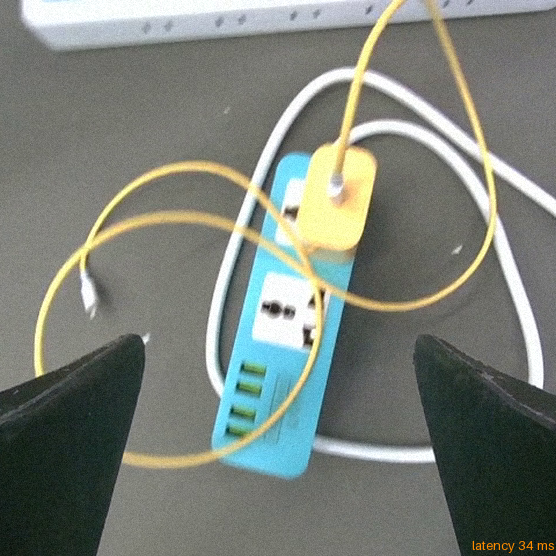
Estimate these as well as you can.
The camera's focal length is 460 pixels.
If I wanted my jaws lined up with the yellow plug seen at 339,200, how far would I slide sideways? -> 2.3 cm to the right
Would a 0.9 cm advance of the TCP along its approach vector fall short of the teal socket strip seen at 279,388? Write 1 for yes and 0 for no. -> 1
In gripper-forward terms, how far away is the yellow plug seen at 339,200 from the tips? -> 5.7 cm
